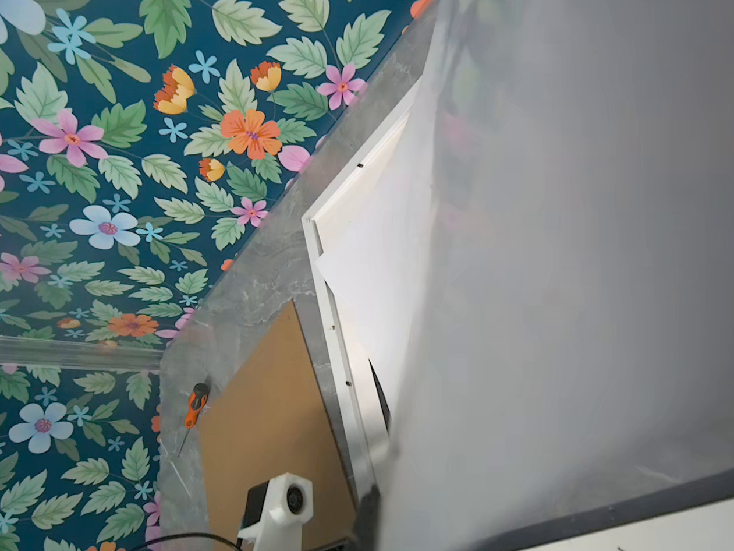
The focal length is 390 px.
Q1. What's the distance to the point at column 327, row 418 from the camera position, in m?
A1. roughly 0.430 meters

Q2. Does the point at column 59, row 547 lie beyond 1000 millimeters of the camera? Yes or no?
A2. no

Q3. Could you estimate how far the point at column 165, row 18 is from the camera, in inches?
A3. roughly 17.0 inches

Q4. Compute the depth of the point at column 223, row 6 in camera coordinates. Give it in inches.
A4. roughly 17.1 inches

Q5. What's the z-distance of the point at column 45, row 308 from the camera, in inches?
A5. roughly 28.5 inches

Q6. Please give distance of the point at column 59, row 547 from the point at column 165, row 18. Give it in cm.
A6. roughly 79.7 centimeters

